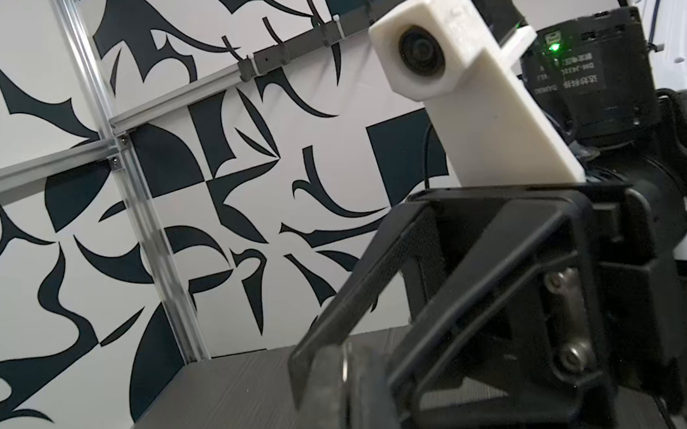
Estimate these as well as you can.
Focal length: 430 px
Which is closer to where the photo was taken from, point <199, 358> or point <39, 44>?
Point <39, 44>.
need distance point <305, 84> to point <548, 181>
60.4 cm.
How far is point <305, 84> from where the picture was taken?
70.3 cm.
